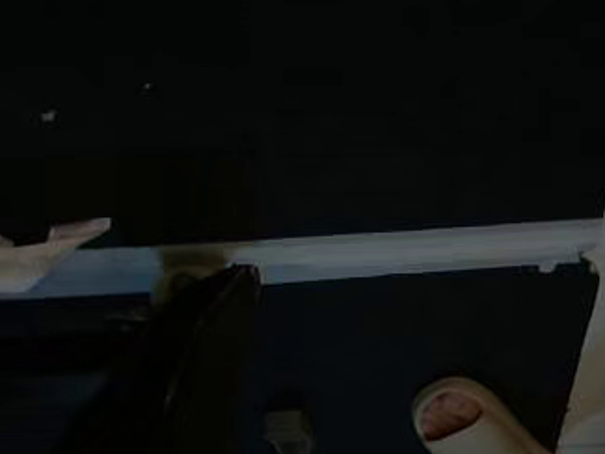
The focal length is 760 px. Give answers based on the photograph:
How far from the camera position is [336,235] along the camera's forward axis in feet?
2.126

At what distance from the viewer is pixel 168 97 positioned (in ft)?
1.843

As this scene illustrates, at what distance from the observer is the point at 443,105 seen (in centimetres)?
56.4

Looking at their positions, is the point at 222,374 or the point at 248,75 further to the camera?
the point at 248,75

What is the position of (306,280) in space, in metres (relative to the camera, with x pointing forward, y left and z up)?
(0.693, -0.005, -0.047)

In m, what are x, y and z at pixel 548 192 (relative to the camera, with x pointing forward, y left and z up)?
(0.621, -0.207, 0.029)

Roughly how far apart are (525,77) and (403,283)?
0.781 ft

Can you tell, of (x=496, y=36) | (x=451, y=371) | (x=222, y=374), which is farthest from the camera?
(x=451, y=371)

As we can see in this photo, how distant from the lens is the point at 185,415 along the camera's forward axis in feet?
0.269

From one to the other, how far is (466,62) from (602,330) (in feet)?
1.203

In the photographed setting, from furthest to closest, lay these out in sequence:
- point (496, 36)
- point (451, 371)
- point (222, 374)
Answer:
1. point (451, 371)
2. point (496, 36)
3. point (222, 374)

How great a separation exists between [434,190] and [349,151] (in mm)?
82

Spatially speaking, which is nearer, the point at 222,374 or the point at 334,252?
the point at 222,374

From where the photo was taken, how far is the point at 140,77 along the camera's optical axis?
55.3cm

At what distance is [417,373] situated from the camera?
31.02 inches

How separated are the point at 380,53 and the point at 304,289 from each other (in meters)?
0.252

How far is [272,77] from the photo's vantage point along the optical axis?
54.9cm

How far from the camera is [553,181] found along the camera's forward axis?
2.017ft

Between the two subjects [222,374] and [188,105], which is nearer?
[222,374]

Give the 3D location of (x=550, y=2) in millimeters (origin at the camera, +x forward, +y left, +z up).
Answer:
(515, -176, 160)

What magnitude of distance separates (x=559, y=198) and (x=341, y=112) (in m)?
0.207

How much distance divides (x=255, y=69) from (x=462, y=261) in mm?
268

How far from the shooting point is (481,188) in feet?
2.023
